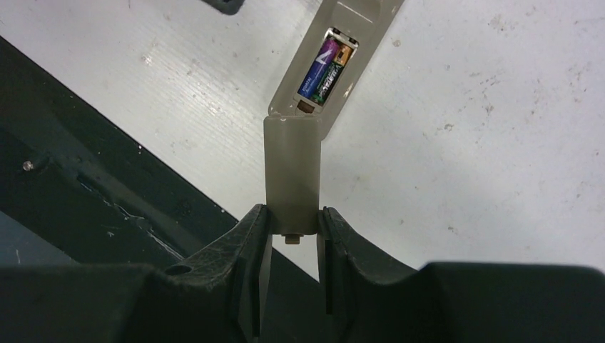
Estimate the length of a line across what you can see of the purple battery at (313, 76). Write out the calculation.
Physical size ≈ 4.3 cm
Opposite edges: (302, 96), (334, 41)
Size in pixels = √((334 - 302)² + (96 - 41)²) = 64 px
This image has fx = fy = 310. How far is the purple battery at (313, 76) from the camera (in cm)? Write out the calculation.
Distance from the camera = focal length × physical size / size in pixels = 310 × 4.3 / 64 = 20.8 cm
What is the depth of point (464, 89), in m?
0.239
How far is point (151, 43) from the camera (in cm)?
23.6
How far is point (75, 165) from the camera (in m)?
0.263
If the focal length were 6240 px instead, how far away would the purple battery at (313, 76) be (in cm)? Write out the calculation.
Distance from the camera = focal length × physical size / size in pixels = 6240 × 4.3 / 64 = 419.2 cm
